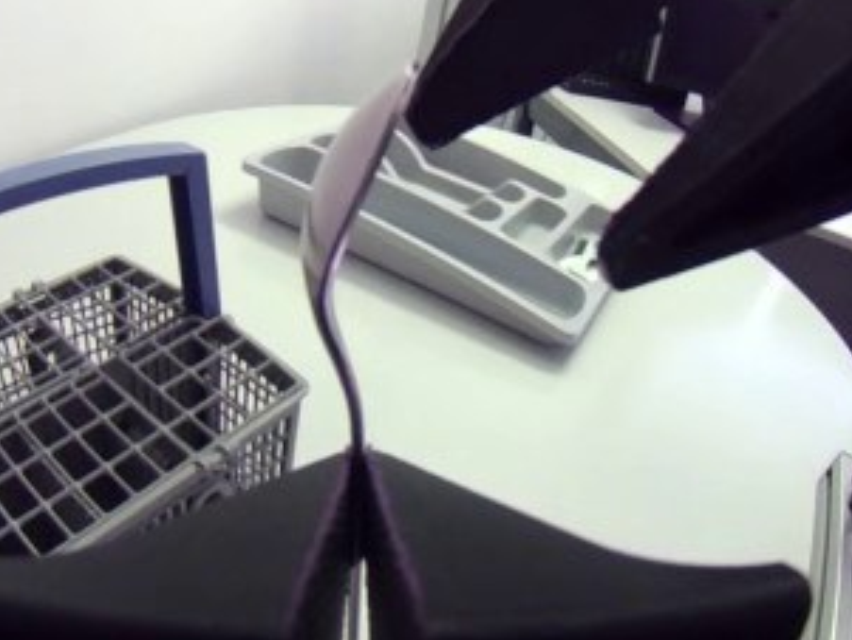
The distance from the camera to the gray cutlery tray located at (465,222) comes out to 597 millimetres.
